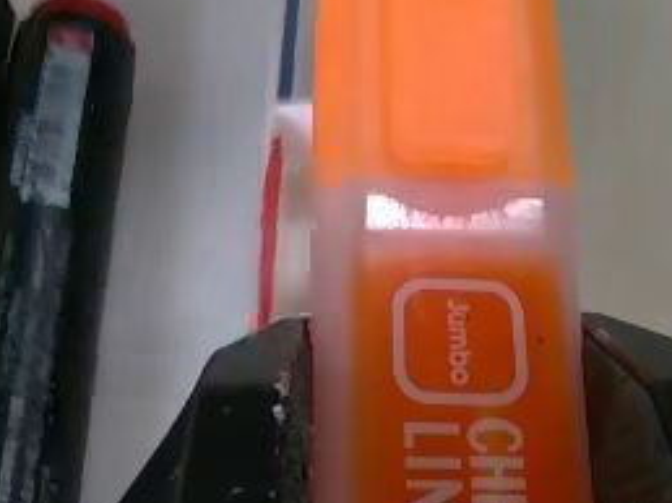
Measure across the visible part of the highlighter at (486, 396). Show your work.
Real span ≈ 2.3 cm
Opposite edges: (319, 396), (582, 396)
Apparent span = 582 − 319 = 263 px
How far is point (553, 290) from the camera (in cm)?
9.4
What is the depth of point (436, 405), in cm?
8.9
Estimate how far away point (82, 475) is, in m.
0.132
